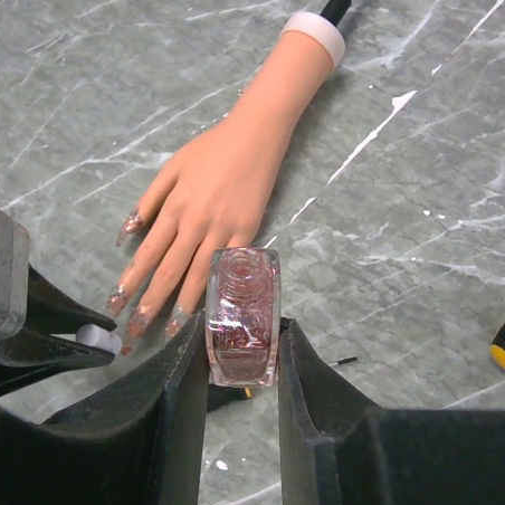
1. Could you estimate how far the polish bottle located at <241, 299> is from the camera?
0.135 meters
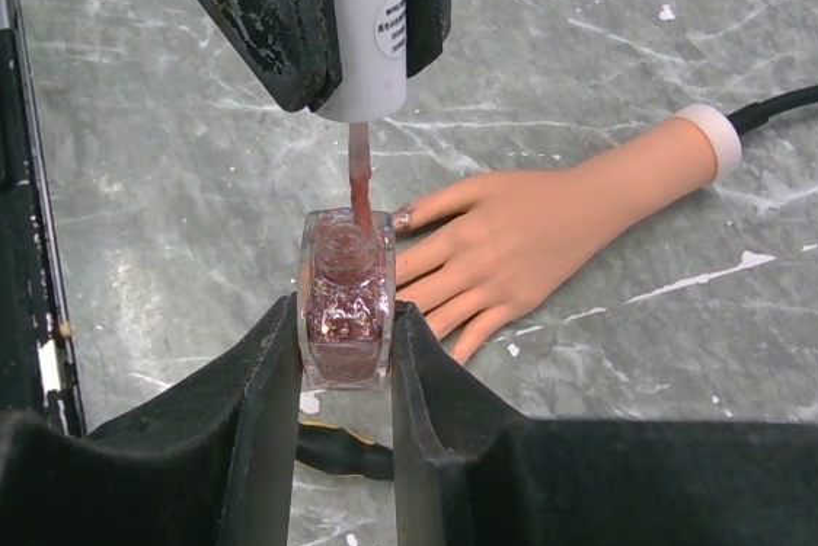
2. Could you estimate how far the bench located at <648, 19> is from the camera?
0.436 meters
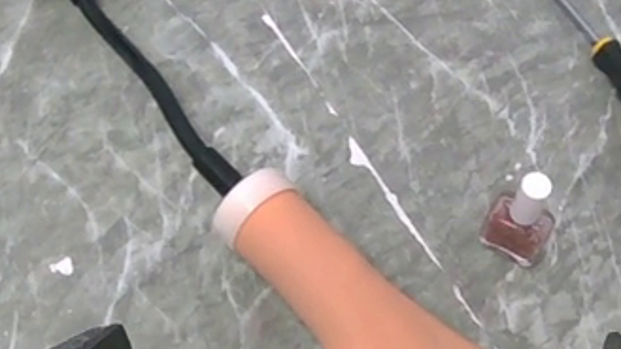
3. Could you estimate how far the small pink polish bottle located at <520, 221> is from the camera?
0.434 meters
